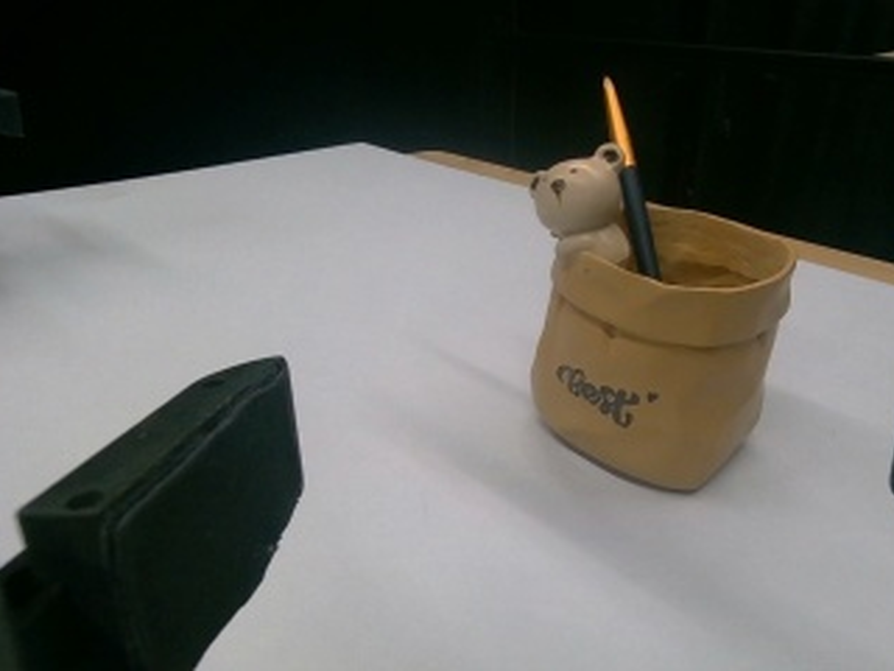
Is the tan bag-shaped pot located at (652,356) narrow enough to be grasped by fingers that can open only to 3 cm?
=> nope
When the pen located at (627,197) is moved to the tan bag-shaped pot located at (652,356), is the motion up or down in the image?
=> down
Ignoring left and right, is the tan bag-shaped pot located at (652,356) up or down from the small bear located at (574,188) in the picture?
=> down
